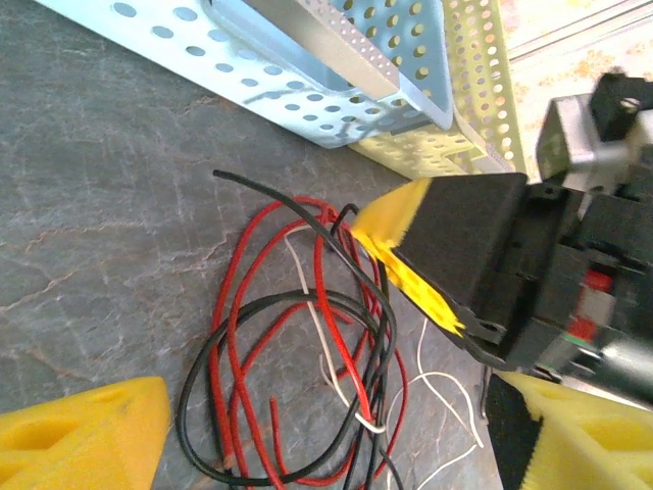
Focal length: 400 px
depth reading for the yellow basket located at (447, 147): 11 inches
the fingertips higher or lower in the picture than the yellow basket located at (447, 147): lower
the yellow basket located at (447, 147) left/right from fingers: right by 3 inches
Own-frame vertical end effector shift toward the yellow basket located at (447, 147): up
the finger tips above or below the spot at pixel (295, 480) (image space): above
